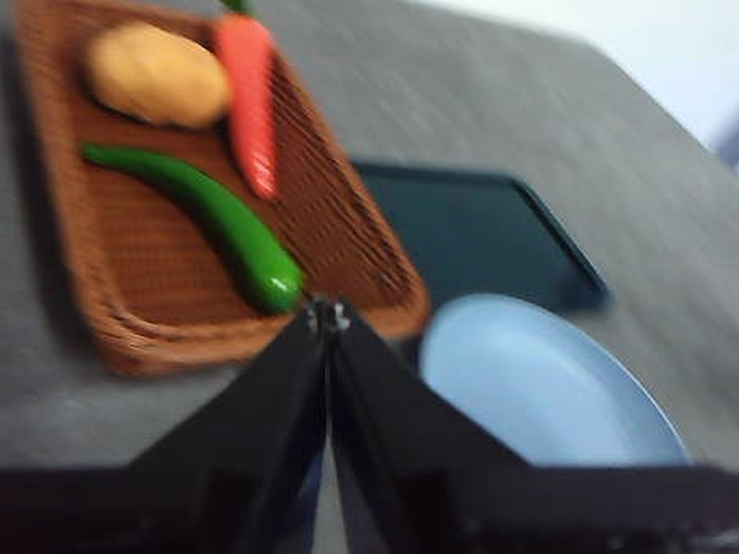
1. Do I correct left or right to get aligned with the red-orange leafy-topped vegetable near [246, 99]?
left
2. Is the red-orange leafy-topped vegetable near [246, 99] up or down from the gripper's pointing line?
down
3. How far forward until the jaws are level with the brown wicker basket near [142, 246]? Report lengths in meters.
0.267 meters
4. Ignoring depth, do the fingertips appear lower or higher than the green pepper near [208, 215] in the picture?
lower
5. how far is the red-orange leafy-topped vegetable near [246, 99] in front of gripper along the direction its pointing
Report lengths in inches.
15.2 inches
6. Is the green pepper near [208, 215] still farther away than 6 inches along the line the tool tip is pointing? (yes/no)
yes
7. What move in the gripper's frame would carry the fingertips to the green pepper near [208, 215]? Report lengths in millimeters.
left by 70 millimeters; down by 105 millimeters; forward by 287 millimeters
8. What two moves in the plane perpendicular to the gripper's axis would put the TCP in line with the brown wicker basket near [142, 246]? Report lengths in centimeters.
left by 10.4 centimeters; down by 11.6 centimeters
